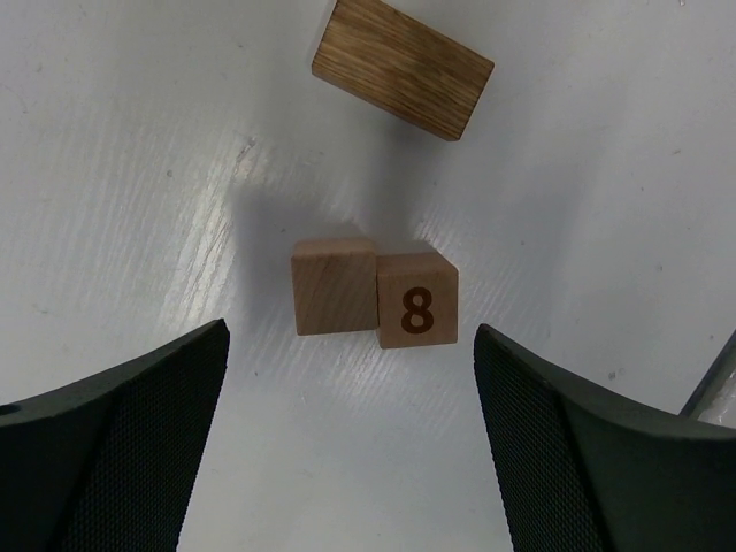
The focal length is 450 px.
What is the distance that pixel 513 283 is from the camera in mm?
197

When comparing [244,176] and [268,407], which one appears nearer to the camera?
[244,176]

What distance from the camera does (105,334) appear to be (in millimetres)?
187

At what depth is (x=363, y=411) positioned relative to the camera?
20.7cm

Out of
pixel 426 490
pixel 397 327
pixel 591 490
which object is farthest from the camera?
pixel 426 490

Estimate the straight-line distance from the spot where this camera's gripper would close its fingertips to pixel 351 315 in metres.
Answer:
0.016

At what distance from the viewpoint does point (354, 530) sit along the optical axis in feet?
0.738

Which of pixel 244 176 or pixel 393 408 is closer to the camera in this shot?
pixel 244 176

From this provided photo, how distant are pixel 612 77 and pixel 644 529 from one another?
0.174m

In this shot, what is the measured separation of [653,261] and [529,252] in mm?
59

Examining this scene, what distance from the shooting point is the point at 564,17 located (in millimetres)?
170

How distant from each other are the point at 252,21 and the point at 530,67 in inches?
4.20

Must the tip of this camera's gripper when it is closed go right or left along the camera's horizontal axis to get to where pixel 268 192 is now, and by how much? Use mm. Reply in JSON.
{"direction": "left", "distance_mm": 33}

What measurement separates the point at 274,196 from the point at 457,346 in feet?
0.338

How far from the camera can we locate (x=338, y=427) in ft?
0.684

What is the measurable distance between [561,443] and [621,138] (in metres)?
0.152

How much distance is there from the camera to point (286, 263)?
0.611ft

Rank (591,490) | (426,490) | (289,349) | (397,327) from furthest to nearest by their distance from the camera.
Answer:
(426,490)
(289,349)
(397,327)
(591,490)

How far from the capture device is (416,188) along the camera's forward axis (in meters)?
0.183

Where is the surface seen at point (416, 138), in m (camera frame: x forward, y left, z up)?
(0.178, -0.020, 0.055)

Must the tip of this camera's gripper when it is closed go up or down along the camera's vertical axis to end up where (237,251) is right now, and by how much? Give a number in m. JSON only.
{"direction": "up", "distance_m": 0.029}

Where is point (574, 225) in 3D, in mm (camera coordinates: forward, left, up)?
(193, -89, 23)

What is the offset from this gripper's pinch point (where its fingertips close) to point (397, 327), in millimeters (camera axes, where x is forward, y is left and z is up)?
(19, -17, 0)

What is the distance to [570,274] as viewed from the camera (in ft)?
0.651

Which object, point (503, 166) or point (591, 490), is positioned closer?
point (591, 490)

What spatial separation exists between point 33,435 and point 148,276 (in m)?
0.127

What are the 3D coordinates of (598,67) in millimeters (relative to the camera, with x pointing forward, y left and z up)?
(176, -92, 84)
